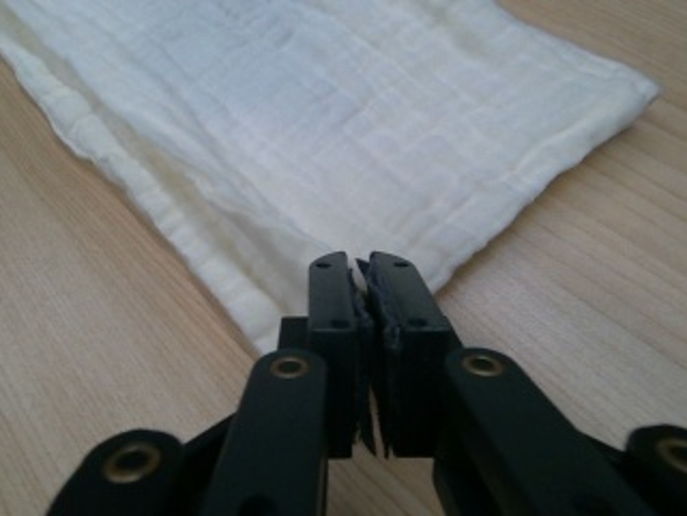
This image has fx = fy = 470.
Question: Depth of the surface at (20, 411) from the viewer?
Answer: 11.8 cm.

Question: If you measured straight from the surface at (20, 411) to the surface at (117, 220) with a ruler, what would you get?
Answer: 5.9 cm.

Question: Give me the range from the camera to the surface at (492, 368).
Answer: 7.2 cm.

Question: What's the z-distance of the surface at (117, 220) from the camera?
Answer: 14.2 cm.

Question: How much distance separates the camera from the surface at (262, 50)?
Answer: 17.1 cm.

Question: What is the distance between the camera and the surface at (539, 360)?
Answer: 12.0 cm.

